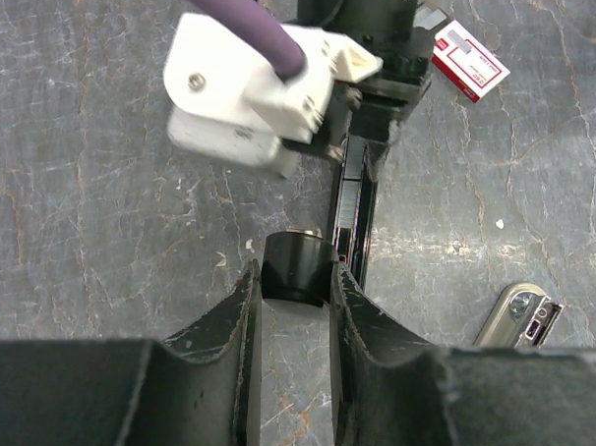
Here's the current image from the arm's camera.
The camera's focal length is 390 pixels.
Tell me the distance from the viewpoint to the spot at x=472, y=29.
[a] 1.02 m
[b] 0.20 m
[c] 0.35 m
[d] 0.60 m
[c]
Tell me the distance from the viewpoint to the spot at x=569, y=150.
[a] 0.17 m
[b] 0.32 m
[b]
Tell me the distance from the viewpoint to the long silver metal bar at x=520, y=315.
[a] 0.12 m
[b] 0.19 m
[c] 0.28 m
[c]
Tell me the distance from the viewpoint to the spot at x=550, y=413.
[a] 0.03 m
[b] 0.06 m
[a]
